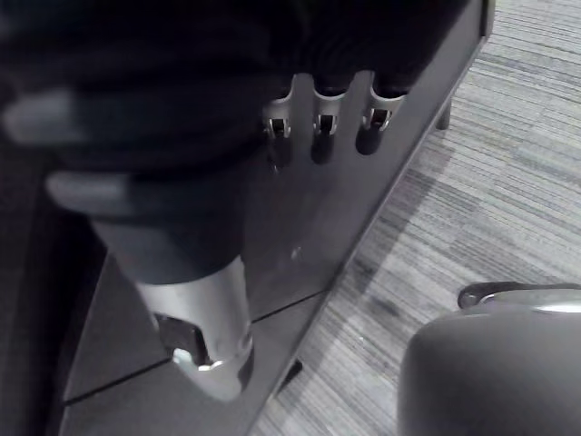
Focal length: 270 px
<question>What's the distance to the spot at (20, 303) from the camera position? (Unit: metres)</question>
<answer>0.098 m</answer>
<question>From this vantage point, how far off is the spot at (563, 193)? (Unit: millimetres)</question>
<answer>493 mm</answer>
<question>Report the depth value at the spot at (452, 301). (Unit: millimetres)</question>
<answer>569 mm</answer>
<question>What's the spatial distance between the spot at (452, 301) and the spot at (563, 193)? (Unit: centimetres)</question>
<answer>28.0 cm</answer>
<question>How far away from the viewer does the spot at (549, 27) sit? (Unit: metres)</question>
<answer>0.519 m</answer>
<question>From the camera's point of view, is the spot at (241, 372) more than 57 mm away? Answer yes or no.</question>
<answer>Yes</answer>
